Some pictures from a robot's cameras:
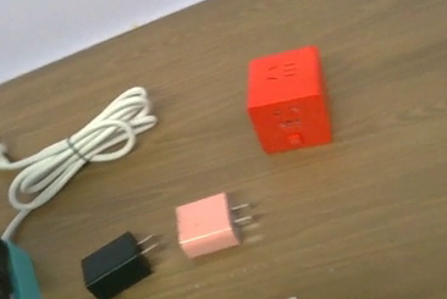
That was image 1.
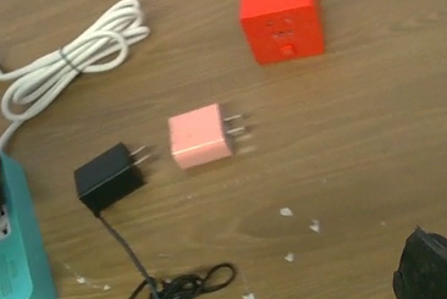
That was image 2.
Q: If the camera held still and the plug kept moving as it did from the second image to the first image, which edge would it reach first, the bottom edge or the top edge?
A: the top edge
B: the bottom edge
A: B
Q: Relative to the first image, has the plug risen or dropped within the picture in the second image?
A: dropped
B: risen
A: B
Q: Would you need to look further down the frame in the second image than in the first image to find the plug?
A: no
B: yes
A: A
